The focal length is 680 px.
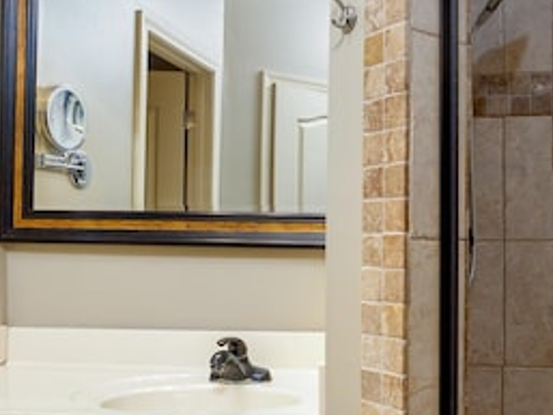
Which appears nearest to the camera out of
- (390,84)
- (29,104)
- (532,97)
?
(390,84)

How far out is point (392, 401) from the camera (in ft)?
3.22

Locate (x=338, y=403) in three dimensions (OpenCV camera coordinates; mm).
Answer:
(104, 327, 1111)

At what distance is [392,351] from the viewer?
99 cm

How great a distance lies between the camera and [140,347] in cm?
196

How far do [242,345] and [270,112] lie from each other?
2.02 feet

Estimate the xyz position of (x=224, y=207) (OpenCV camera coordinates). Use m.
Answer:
(-0.13, 0.01, 1.92)

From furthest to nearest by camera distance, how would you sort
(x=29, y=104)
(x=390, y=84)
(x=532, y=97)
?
(x=29, y=104) > (x=532, y=97) > (x=390, y=84)

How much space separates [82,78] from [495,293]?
130cm

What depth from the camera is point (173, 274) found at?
1.98 metres

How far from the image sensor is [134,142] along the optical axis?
79.7 inches

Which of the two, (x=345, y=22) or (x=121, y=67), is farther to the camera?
(x=121, y=67)

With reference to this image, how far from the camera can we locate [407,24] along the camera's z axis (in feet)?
3.31

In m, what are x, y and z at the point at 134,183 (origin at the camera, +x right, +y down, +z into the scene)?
(-0.38, -0.06, 2.02)

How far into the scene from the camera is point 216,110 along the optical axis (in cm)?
194

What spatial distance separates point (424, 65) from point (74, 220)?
4.37 ft

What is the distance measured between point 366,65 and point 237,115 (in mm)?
853

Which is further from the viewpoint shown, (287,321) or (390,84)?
(287,321)

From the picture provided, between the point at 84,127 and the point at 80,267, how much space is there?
394 mm

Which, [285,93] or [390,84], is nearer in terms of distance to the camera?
[390,84]

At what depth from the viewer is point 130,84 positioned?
80.4 inches

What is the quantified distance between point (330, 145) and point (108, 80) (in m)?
1.08

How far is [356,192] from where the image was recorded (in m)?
1.11
